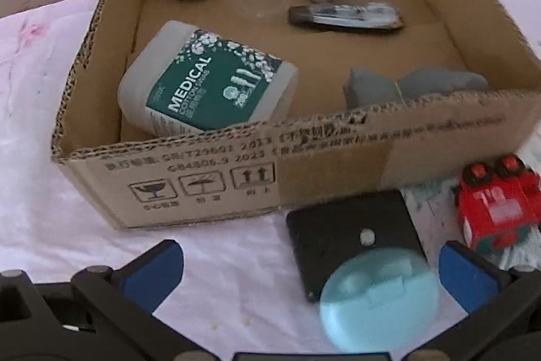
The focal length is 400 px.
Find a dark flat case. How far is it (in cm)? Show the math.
Position in the image: (334, 238)
Opposite edges: (295, 259), (410, 217)
Span in pixels = √((410 - 295)² + (259 - 217)²) = 122 px
Actual span ≈ 6.7 cm
Distance = focal length · actual span / span in pixels = 400 · 6.7 / 122 = 22.0 cm
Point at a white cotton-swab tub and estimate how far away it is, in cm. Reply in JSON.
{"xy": [209, 85], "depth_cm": 19.6}
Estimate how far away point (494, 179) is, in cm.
20.5
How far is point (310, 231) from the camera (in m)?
0.207
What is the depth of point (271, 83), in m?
0.201
